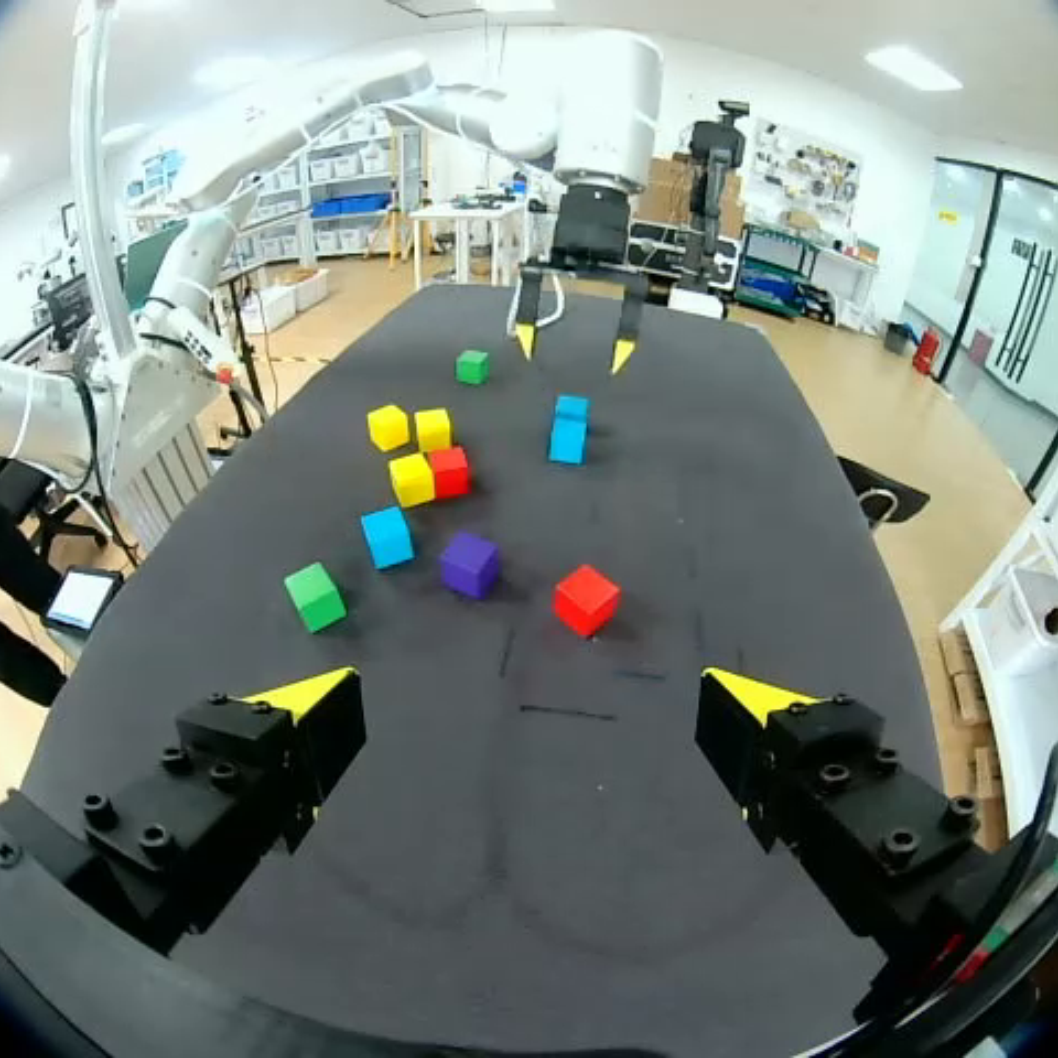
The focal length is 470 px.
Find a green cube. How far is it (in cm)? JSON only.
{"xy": [316, 596], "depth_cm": 27.0}
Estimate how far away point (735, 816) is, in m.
0.207
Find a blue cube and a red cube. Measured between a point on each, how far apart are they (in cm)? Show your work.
Blue cube: at (389, 534), depth ≈ 31.8 cm
Red cube: at (585, 600), depth ≈ 29.0 cm
Offset across the image ≈ 14.2 cm
Depth offset = 31.8 - 29.0 = 2.8 cm
Straight-line distance = √(offset across the image² + depth offset²) = √(14.2² + 2.8²) = 14.5 cm
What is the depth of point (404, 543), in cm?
32.2
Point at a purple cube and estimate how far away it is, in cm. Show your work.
Position in the image: (472, 560)
Opposite edges: (457, 591), (482, 540)
Apparent size = √((482 - 457)² + (591 - 540)²) = 57 px
Real size ≈ 4.0 cm
Depth = focal length · real size / apparent size = 470 · 4.0 / 57 = 33.0 cm
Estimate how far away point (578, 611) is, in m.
0.290
